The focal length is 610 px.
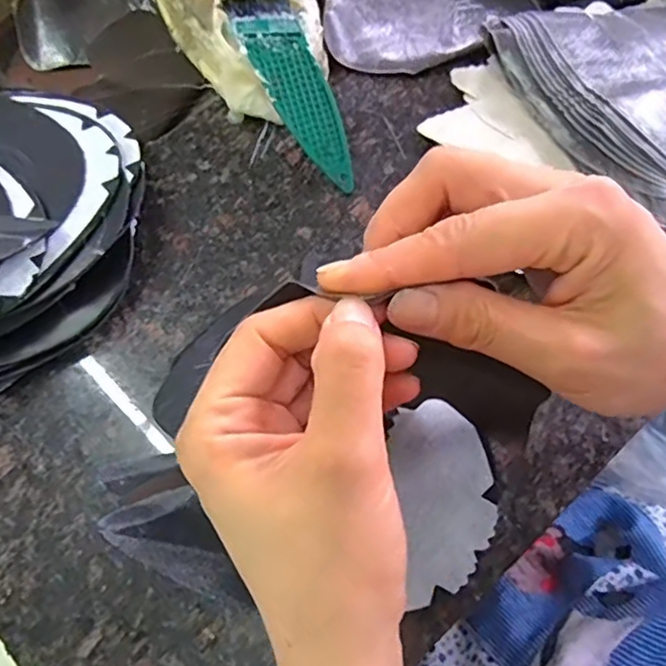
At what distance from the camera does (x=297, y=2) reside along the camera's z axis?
1.363ft

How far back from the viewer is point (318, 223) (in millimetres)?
405

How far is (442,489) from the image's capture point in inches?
12.97

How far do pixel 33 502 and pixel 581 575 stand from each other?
35.2 centimetres

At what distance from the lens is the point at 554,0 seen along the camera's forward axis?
474 millimetres

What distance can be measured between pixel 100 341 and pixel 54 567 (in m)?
0.131

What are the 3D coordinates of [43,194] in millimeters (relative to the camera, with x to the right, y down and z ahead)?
(-174, -83, 369)

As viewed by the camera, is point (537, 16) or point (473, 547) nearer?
point (473, 547)

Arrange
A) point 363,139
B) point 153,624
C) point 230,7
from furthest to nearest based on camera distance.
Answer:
1. point 363,139
2. point 230,7
3. point 153,624

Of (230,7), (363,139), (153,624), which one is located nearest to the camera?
(153,624)

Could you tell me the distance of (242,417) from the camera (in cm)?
19.4

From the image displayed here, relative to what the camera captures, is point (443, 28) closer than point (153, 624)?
No

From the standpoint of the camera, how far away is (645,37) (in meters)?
0.403

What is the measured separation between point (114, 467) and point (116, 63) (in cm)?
29.9

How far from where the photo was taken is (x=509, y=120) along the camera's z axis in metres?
0.408

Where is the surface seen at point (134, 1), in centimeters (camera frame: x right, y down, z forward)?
(-16.0, -26.7, 49.4)

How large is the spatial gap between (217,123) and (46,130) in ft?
0.364

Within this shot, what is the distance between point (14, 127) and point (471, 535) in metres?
0.373

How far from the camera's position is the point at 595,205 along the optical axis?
0.182m

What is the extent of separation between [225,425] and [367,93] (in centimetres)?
32.8

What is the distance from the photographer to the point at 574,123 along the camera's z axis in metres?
0.384

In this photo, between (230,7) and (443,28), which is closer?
(230,7)

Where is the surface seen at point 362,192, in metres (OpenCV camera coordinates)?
(0.020, -0.095, 0.412)
